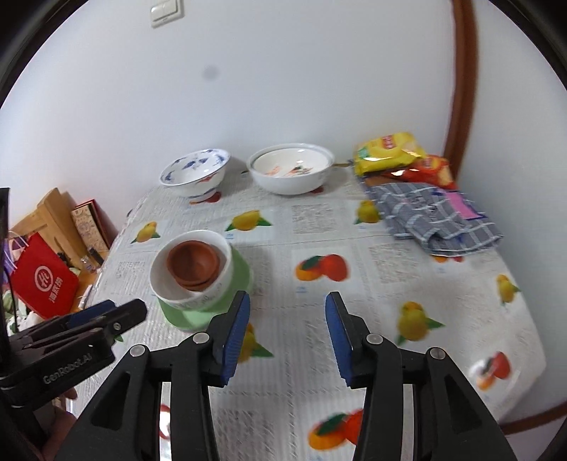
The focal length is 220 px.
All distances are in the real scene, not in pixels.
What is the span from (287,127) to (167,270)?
449mm

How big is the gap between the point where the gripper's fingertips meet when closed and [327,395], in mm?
165

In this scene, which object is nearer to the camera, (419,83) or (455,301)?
(455,301)

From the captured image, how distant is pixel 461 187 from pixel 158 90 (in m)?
0.947

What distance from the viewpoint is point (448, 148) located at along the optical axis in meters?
0.521

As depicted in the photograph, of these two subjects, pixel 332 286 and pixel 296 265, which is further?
pixel 296 265

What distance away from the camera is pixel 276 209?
433 mm

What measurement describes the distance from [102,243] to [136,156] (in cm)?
39.4

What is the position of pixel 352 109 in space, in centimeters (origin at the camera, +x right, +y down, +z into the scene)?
(16.9, -34.8, 48.1)

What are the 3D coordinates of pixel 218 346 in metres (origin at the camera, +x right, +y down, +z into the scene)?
(-0.025, 0.038, 0.071)

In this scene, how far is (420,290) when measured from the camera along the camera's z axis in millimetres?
288

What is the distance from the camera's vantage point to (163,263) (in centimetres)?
27.2

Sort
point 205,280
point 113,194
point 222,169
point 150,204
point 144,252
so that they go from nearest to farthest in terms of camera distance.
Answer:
1. point 205,280
2. point 144,252
3. point 222,169
4. point 150,204
5. point 113,194

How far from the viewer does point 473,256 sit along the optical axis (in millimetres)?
315

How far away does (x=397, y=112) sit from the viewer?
0.479 metres

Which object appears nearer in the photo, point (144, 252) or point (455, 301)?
point (455, 301)

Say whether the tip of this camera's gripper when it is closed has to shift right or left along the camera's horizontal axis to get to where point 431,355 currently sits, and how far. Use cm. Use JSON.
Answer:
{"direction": "right", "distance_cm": 5.2}

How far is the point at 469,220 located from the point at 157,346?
607mm

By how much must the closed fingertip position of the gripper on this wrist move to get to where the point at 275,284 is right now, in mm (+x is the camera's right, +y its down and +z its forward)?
(-20, 26, 191)

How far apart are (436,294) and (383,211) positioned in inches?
7.40

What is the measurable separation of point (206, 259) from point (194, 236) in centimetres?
4.2

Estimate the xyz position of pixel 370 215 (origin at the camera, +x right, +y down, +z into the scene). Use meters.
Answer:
(0.164, -0.052, 0.412)

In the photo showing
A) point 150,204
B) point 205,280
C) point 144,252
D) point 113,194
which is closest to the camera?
point 205,280

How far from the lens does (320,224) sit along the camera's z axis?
405mm

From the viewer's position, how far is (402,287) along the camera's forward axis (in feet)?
0.972

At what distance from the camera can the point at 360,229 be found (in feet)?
1.272

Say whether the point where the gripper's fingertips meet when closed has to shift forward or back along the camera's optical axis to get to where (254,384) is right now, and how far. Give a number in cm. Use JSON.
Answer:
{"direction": "forward", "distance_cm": 8.8}
